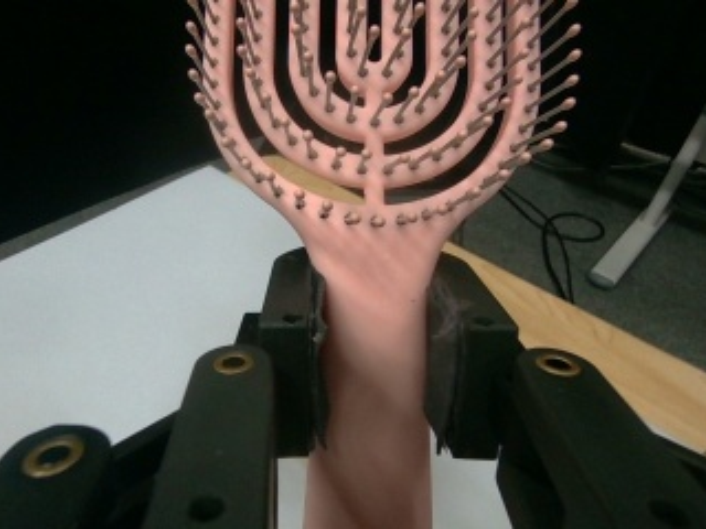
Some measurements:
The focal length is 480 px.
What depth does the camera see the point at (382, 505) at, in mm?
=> 84 mm
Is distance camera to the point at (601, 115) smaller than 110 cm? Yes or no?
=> no
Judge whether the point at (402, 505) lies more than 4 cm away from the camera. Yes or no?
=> yes
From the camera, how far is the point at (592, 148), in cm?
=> 159 cm
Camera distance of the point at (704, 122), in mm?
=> 1331 mm
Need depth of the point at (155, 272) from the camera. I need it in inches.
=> 16 in
